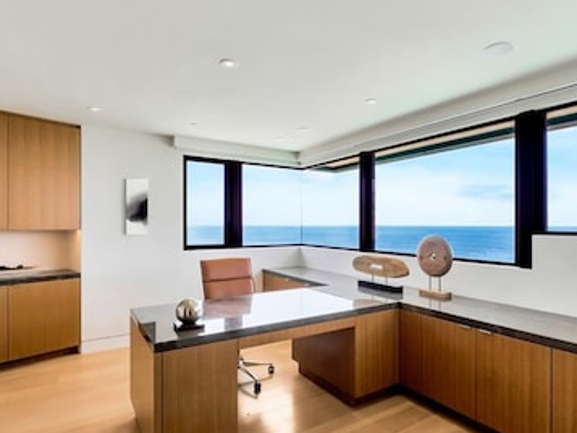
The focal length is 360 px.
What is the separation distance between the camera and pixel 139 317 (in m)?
2.32

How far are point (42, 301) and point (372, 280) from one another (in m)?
3.31

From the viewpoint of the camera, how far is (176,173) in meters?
4.53

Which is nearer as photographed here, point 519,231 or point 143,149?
point 519,231

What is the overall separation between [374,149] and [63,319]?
3.70m

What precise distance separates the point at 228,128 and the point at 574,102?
121 inches

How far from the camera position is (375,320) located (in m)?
2.69

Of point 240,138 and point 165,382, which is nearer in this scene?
point 165,382

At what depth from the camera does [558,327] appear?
2.07 metres

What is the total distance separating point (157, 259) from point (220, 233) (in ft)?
2.89

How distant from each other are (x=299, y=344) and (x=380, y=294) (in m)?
0.86

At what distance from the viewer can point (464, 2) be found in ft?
5.46

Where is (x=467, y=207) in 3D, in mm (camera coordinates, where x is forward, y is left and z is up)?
(4159, -2152, 97)

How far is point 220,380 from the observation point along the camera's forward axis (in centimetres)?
205

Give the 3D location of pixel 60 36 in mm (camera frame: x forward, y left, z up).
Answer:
(2105, 1220, 973)

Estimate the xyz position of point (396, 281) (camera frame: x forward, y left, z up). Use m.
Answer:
(3.61, -1.13, -0.68)

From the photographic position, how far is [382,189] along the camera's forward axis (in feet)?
14.0

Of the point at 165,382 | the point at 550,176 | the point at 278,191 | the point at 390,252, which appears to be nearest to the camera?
the point at 165,382

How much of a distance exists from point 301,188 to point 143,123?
2350mm

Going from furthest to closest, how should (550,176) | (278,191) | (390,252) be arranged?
(278,191), (390,252), (550,176)

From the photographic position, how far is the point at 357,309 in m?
2.62

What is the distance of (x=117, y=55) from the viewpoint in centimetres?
234

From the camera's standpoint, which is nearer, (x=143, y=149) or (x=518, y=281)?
(x=518, y=281)
